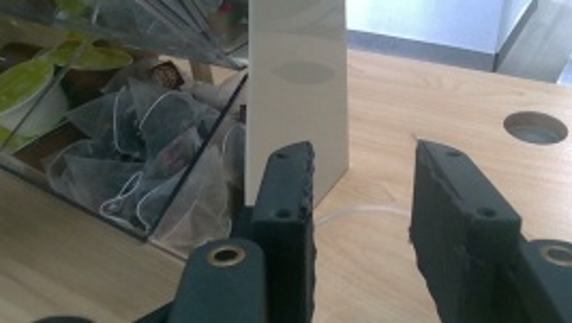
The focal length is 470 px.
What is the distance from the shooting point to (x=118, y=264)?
30.1 centimetres

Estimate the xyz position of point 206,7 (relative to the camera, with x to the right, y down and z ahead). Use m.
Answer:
(-0.033, -0.065, 0.197)

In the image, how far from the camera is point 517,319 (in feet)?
0.231

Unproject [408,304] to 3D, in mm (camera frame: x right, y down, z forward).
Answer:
(67, 79, 251)

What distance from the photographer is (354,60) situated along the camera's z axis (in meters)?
0.502

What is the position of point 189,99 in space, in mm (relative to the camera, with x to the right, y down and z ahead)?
(-57, -37, 282)

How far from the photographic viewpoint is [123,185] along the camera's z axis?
0.877ft

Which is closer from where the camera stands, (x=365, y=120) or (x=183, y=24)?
(x=183, y=24)

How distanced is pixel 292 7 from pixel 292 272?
18.2 cm

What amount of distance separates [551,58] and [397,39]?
0.616 meters

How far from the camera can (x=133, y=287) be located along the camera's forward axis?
0.934 ft

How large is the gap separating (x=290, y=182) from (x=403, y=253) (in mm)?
211

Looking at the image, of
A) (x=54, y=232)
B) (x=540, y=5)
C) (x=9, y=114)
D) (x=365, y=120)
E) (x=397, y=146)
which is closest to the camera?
(x=9, y=114)

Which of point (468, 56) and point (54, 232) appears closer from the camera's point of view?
point (54, 232)

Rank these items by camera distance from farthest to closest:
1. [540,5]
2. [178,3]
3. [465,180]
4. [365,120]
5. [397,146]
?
[540,5]
[365,120]
[397,146]
[178,3]
[465,180]

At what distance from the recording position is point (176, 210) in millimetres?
214

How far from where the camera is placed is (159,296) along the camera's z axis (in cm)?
27.6

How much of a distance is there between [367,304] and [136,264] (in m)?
0.145

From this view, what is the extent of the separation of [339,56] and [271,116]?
0.245ft

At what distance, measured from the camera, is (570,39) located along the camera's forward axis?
188.3 cm

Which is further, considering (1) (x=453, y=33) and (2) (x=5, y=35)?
(1) (x=453, y=33)

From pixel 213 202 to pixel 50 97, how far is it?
135mm

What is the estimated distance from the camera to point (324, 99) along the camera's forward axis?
287mm
